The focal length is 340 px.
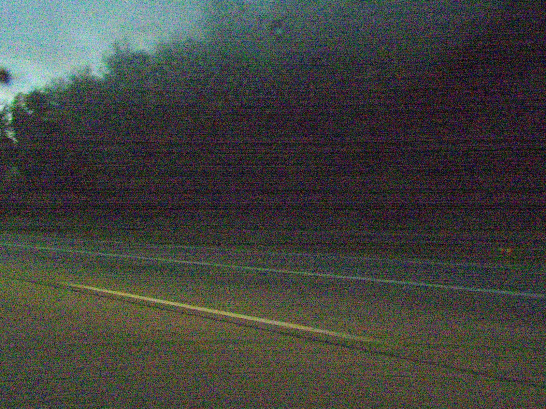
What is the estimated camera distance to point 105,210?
32849 millimetres

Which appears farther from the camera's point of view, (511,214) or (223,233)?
(511,214)

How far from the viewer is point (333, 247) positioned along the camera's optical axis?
43.3 ft

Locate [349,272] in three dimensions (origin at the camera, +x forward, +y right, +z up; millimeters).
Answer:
(8834, 1986, -1699)

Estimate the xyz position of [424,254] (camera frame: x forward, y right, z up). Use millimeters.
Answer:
(11623, 5111, -1627)

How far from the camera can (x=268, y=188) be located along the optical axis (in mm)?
28893

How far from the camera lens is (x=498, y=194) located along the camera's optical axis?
19563mm

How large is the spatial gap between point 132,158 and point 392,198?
2878cm

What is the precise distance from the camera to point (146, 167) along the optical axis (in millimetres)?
33947

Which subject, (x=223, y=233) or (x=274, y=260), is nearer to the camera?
(x=274, y=260)

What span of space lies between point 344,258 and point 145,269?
6.42 m

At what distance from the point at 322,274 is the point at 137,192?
27999mm

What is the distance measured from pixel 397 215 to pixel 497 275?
34.8 ft

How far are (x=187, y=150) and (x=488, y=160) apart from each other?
982 inches

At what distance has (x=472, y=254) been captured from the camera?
437 inches

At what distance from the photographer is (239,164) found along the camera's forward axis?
28158mm

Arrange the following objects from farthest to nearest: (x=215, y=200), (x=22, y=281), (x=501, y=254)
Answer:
(x=215, y=200) > (x=501, y=254) > (x=22, y=281)

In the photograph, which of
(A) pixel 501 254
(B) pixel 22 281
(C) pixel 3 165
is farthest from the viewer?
(C) pixel 3 165

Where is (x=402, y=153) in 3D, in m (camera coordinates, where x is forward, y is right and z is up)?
(24.18, 9.07, 3.46)

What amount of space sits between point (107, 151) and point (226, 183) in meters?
19.5

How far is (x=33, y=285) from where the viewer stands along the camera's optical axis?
698 cm

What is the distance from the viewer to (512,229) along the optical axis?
537 inches

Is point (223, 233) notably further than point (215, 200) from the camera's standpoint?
No
